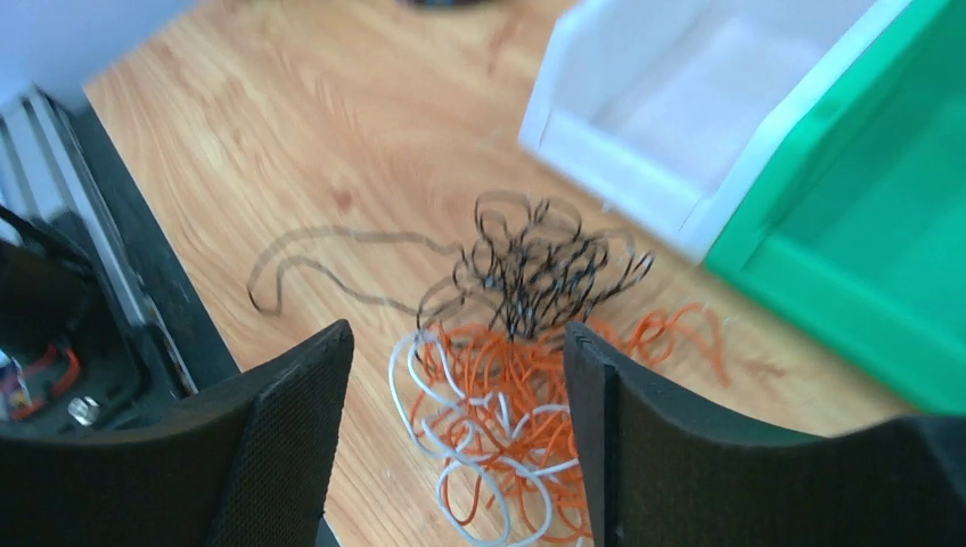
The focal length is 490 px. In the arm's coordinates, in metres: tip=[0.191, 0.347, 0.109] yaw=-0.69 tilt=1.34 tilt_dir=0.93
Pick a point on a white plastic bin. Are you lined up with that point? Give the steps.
White plastic bin: pixel (679, 86)
Spot straight below the gripper: (517, 406)
Gap right in the picture ≈ 0.110 m
Gap up in the picture ≈ 0.189 m
Picture right, in the arm's axes = (cos(yaw), sin(yaw)) = (cos(-0.69), sin(-0.69)) = (0.771, -0.637)
Picture up, in the arm's axes = (-sin(yaw), cos(yaw)) = (0.637, 0.771)
Move = gap right × picture right + gap up × picture up = 0.110 × (0.771, -0.637) + 0.189 × (0.637, 0.771) = (0.205, 0.076) m
Goal = tip + move = (0.191, 0.347) + (0.205, 0.076) = (0.396, 0.423) m
Length of the move = √(0.205² + 0.076²) = 0.219 m
Lined up (within 0.02 m)? 0.219 ≥ 0.02, so no
